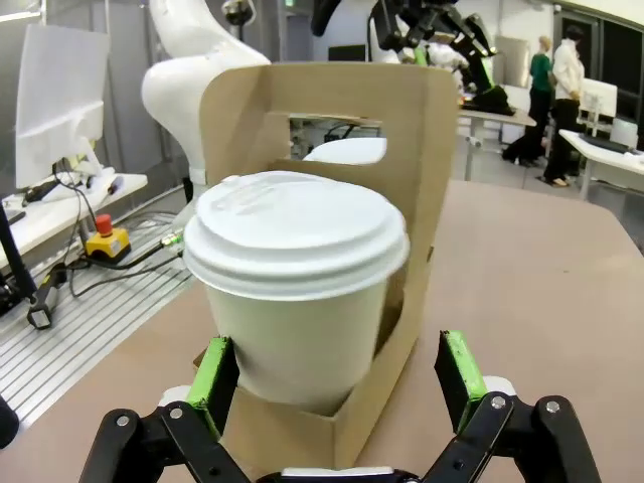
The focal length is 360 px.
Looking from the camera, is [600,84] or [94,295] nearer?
[94,295]

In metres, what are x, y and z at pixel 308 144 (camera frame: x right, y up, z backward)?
(-0.090, 0.696, -2.346)

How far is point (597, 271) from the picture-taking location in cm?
39.8

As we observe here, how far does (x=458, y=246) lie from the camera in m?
0.471

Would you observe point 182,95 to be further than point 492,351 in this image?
Yes

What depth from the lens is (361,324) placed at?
13.9 cm

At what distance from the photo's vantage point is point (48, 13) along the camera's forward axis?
7.079ft

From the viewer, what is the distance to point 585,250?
1.476 feet

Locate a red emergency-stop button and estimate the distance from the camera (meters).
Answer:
[104, 227], 0.714 meters

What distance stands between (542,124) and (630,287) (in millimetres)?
4236

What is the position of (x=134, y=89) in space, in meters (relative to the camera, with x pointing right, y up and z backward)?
(-2.048, 1.758, -3.368)

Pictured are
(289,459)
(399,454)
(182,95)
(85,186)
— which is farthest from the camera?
(85,186)

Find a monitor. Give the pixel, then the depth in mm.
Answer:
[60,91], 717 mm

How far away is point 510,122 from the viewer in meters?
1.575

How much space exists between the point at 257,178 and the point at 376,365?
0.114m

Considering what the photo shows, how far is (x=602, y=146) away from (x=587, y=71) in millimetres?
5003

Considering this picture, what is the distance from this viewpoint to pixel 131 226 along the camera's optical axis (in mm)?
898

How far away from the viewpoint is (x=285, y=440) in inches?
6.65

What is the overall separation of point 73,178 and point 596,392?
1.274 meters
